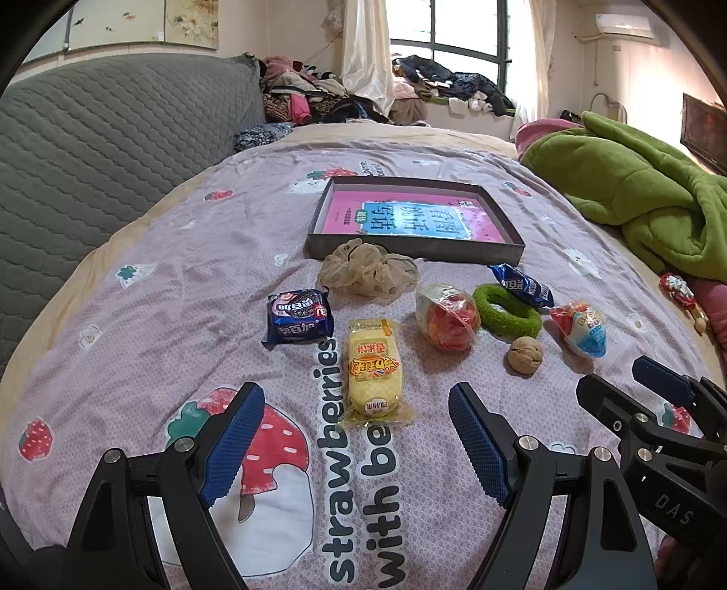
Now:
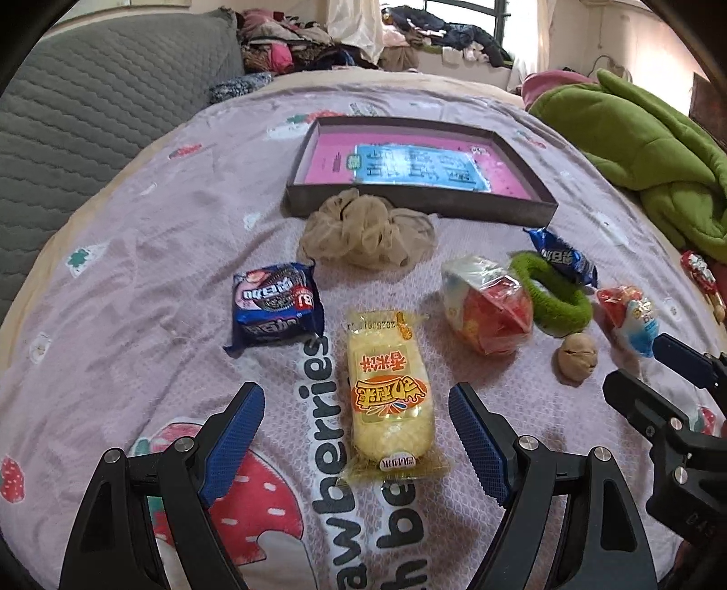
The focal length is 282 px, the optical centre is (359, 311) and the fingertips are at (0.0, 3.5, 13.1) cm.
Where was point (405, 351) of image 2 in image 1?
[386, 342]
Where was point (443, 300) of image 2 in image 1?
[416, 314]
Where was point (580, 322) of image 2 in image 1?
[527, 330]
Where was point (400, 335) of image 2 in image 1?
[384, 333]
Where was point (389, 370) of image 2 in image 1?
[375, 353]
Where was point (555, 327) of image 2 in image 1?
[507, 335]
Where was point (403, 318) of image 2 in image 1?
[387, 324]
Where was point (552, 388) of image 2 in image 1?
[502, 376]
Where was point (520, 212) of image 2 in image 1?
[492, 253]
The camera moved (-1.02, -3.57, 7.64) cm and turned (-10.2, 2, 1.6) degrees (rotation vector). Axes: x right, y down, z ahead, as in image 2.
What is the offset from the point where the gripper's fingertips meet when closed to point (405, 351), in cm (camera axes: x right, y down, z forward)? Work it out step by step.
Same point in image 1: (386, 342)
Lens distortion: small
Corrected for the turn = (386, 342) rotated by (10.2, -2, -1.6) degrees = (376, 291)
Shift in y = 291 − 351 = -60 px
Pixels from centre = 291 − 311 = -20 px
Depth = (focal length × move down − pixels from centre × move ahead) / shift = (282 × (-3.57) − (-20) × 7.64) / (-60) = (-1006.74 − (-152.8)) / (-60) = -853.94 / (-60) = 14.2 cm
Right of the camera = (x − centre x) × depth / focal length = (405 − 359) × 14.2 / 282 = 2.3 cm
Down from the camera = (y − centre y) × depth / focal length = (351 − 311) × 14.2 / 282 = 2.0 cm
From the fingertips = (right, down, depth) − fingertips = (2.3, 2.0, 14.2) − (0.0, 3.5, 13.1) = (2.3, -1.5, 1.1) cm
Between the fingers? no
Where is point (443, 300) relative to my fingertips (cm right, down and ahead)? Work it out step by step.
Same point in image 1: (416, 314)
Lens distortion: small
Corrected for the turn = (416, 314) rotated by (10.2, -2, -1.6) degrees = (406, 262)
Shift in y = 262 − 300 = -38 px
Pixels from centre = 262 − 311 = -49 px
Depth = (focal length × move down − pixels from centre × move ahead) / shift = (282 × (-3.57) − (-49) × 7.64) / (-38) = (-1006.74 − (-374.36)) / (-38) = -632.38 / (-38) = 16.6 cm
Right of the camera = (x − centre x) × depth / focal length = (443 − 359) × 16.6 / 282 = 4.9 cm
Down from the camera = (y − centre y) × depth / focal length = (300 − 311) × 16.6 / 282 = -0.6 cm
From the fingertips = (right, down, depth) − fingertips = (4.9, -0.6, 16.6) − (0.0, 3.5, 13.1) = (4.9, -4.1, 3.5) cm
Between the fingers? no
